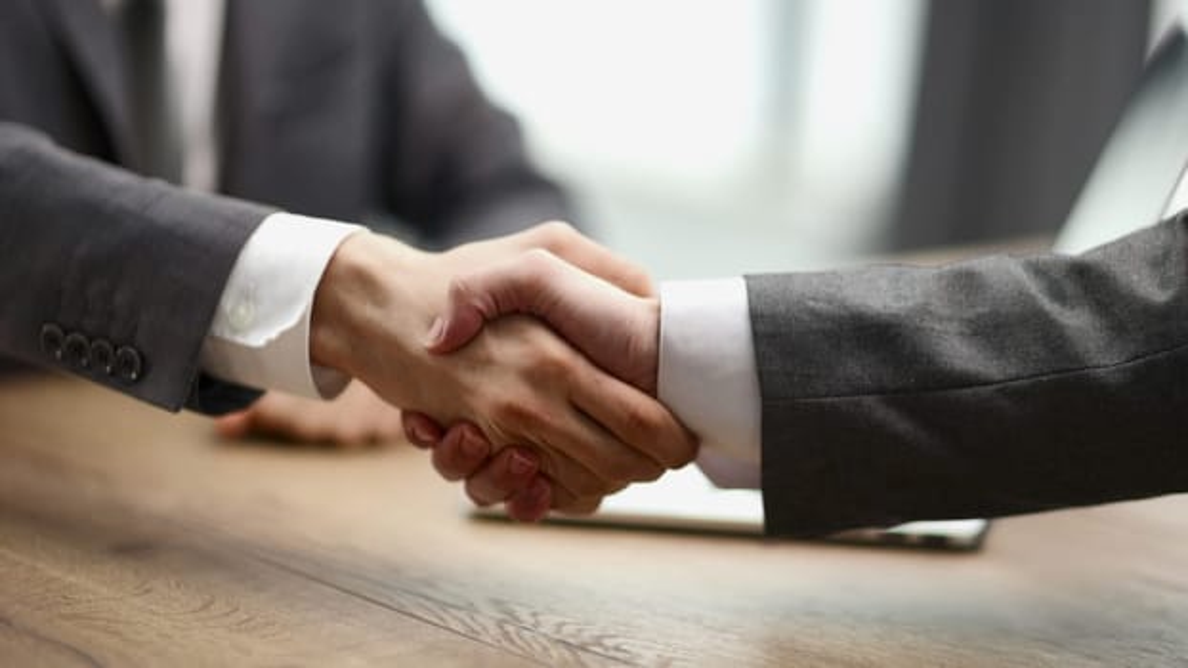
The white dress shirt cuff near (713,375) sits 89 cm from the camera.
